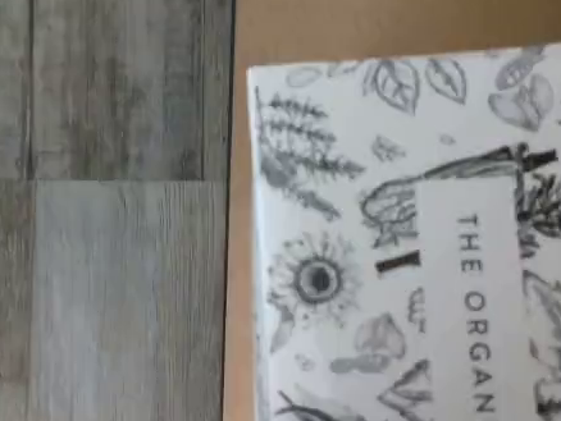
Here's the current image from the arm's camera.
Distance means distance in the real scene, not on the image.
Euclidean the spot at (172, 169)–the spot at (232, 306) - 10.3 cm.
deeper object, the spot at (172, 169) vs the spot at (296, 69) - The spot at (172, 169).
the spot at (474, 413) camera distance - 11.2 cm.
